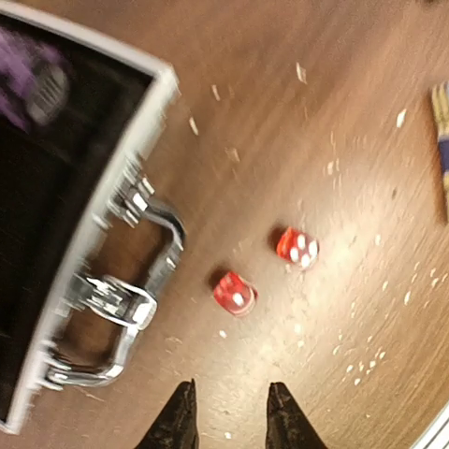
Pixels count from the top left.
Straight-line range from the fingertips to the red die at (235, 294): 6 cm.
